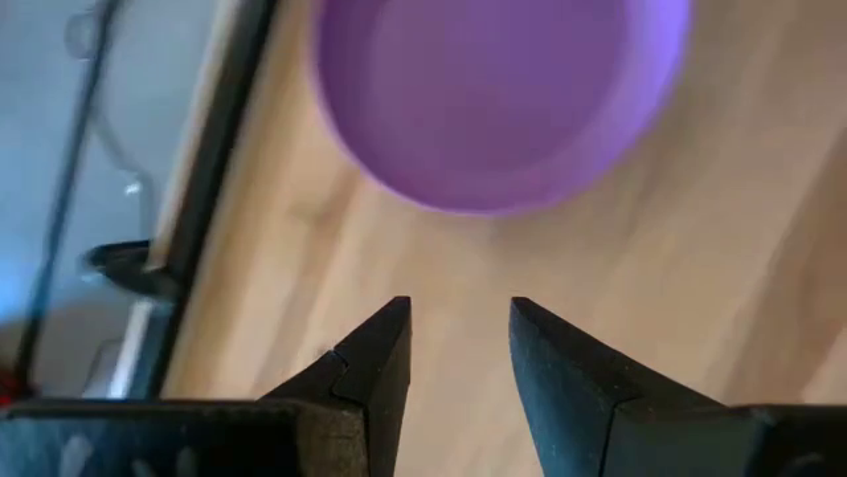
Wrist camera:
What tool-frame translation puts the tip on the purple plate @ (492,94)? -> right by 2.8 centimeters, up by 5.1 centimeters and forward by 16.4 centimeters
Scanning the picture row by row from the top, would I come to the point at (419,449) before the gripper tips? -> no
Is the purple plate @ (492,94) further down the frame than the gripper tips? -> no
